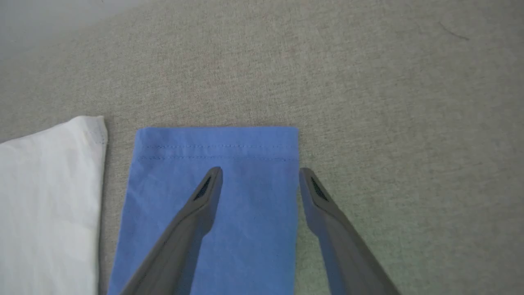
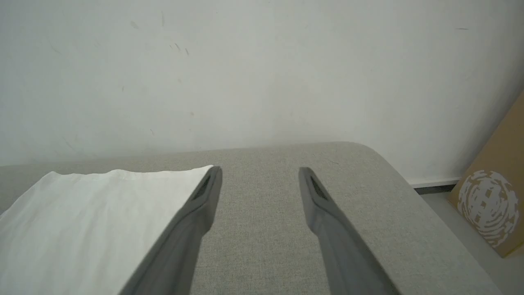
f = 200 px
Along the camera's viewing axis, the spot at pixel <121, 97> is 50.5cm out.
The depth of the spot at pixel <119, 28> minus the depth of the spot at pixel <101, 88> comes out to -7.4cm.
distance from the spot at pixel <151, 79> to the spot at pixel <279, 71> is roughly 31.1cm
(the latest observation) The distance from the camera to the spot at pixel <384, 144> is 64.4cm.
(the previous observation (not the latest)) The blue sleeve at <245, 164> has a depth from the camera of 13.0cm.
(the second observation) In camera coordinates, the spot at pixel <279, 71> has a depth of 49.1cm.
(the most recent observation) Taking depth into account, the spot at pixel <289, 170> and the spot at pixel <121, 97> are 45.8cm apart.
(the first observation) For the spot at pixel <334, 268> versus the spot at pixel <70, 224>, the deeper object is the spot at pixel <70, 224>.
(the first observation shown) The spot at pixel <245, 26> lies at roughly 15.6cm from the camera.
